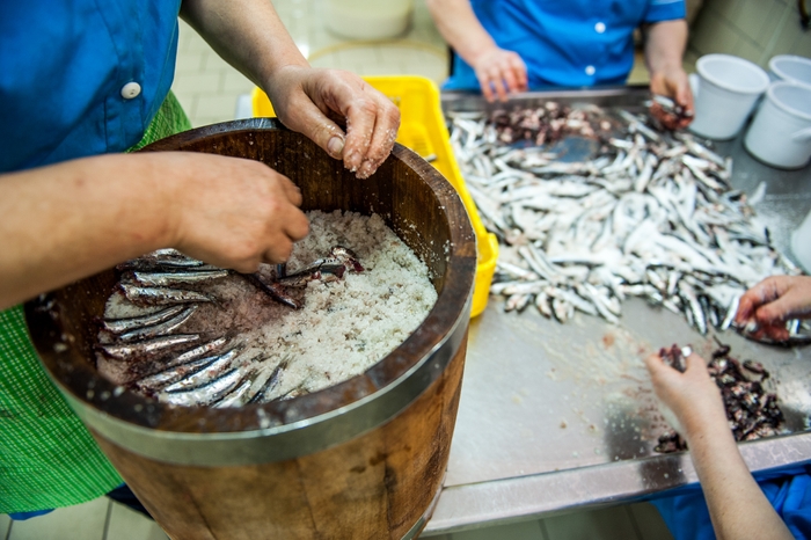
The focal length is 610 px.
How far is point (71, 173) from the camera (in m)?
0.525
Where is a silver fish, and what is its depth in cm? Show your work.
Pixel: (147, 347)
Opposite edges: (104, 354), (199, 336)
Size in the image = √((199 − 104)² + (354 − 336)²) = 97 px
True size ≈ 10.1 cm
Distance = focal length × true size ÷ size in the image = 610 × 10.1 ÷ 97 = 63.5 cm
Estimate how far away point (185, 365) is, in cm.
62.6
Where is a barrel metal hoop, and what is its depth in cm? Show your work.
Pixel: (280, 433)
Opposite edges: (110, 440), (454, 354)
Size in the image = √((454 − 110)² + (440 − 354)²) = 355 px
True size ≈ 30.2 cm
Distance = focal length × true size ÷ size in the image = 610 × 30.2 ÷ 355 = 51.9 cm
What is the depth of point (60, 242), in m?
0.515
